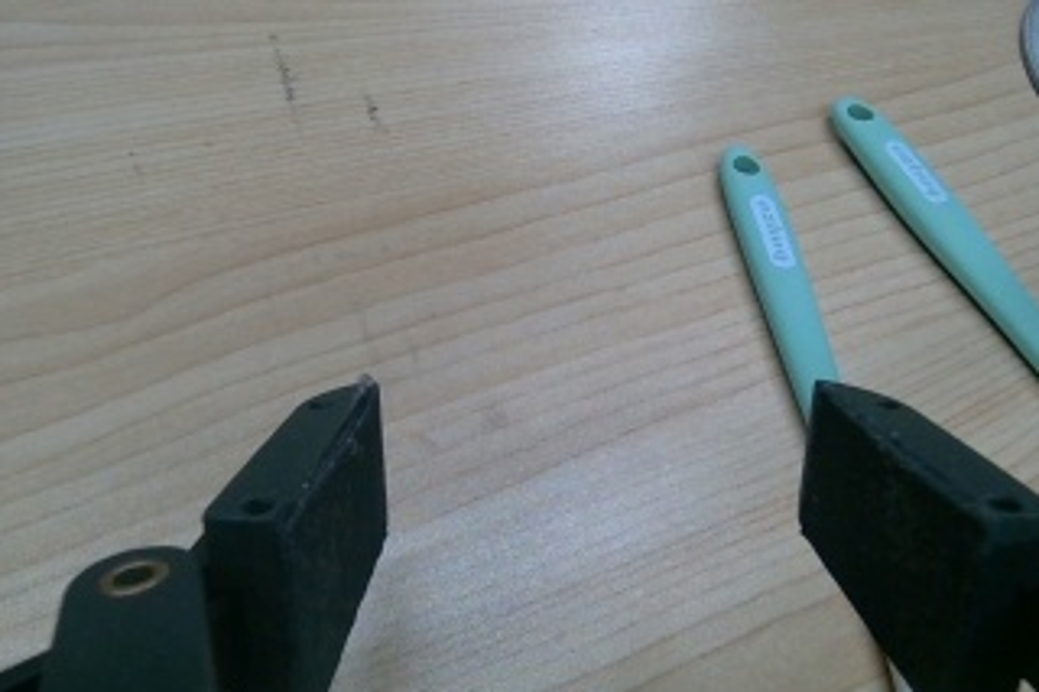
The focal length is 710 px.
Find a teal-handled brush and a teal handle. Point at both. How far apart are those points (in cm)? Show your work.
Teal-handled brush: at (930, 209), depth ≈ 19.4 cm
Teal handle: at (784, 284), depth ≈ 17.6 cm
Difference across the image ≈ 5.3 cm
Depth difference = 19.4 - 17.6 = 1.8 cm
Total distance = sqrt(difference across the image^2 + depth difference^2) = sqrt(5.3^2 + 1.8^2) = 5.6 cm
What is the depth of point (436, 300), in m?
0.171
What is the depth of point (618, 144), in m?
0.203
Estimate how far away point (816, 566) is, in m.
0.150
